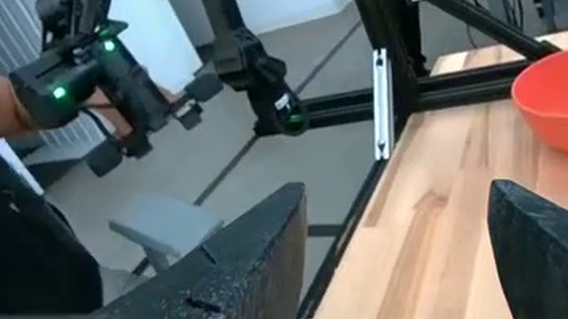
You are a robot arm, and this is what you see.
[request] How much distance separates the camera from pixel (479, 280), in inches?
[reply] 17.0 inches
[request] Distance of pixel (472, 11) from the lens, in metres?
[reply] 0.619 metres
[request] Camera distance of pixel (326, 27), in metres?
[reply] 4.594 metres
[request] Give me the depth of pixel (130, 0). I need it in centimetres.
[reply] 417.8 centimetres
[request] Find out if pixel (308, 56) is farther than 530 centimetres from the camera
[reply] no
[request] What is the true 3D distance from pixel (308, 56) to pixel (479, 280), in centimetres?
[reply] 378.9 centimetres
